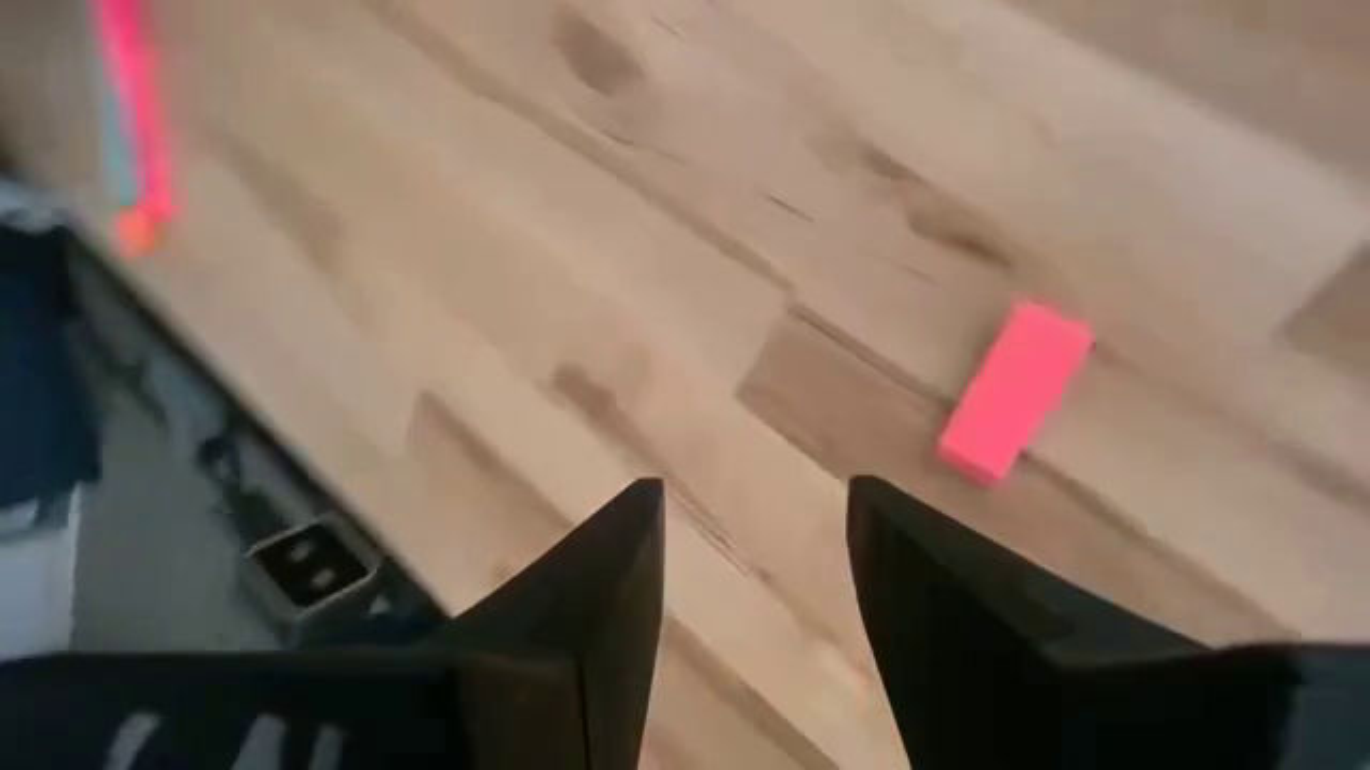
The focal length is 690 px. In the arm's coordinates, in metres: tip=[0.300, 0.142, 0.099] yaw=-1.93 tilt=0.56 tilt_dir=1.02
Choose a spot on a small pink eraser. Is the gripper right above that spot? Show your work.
Small pink eraser: pixel (1043, 343)
Going straight down, the gripper lands at: (929, 370)
Gap right in the picture ~ 0.028 m
Gap up in the picture ~ 0.011 m
Picture right, in the arm's axes = (cos(yaw), sin(yaw)) = (cos(-1.93), sin(-1.93)) = (-0.352, -0.936)
Picture up, in the arm's axes = (-sin(yaw), cos(yaw)) = (0.936, -0.352)
Move = gap right * picture right + gap up * picture up = 0.028 * (-0.352, -0.936) + 0.011 * (0.936, -0.352) = (0.000, -0.030) m
Target = tip + move = (0.300, 0.142) + (0.000, -0.030) = (0.300, 0.112) m
Length of the move = sqrt(0.000**2 + (-0.030)**2) = 0.030 m
Lined up (within 0.02 m)? 0.030 >= 0.02, so no
